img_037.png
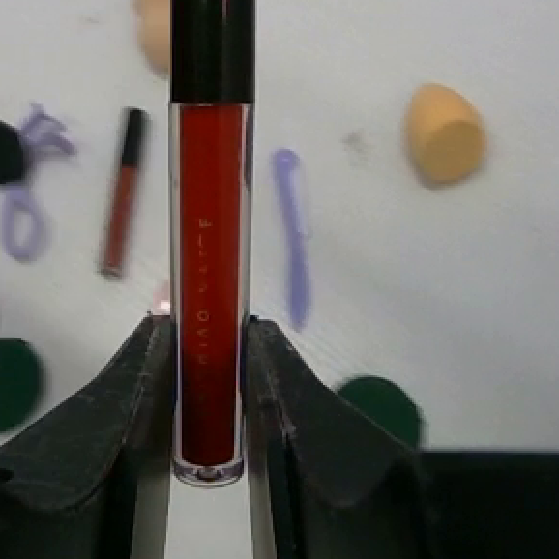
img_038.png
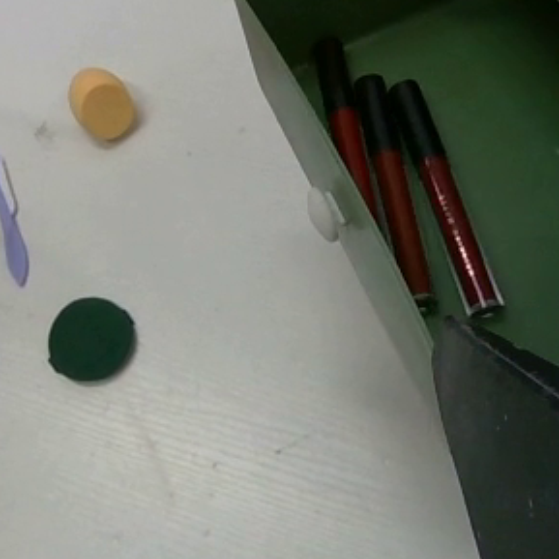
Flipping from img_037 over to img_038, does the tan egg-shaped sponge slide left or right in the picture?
left
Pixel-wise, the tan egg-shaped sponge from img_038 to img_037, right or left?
right
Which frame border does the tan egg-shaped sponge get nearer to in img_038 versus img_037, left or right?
left
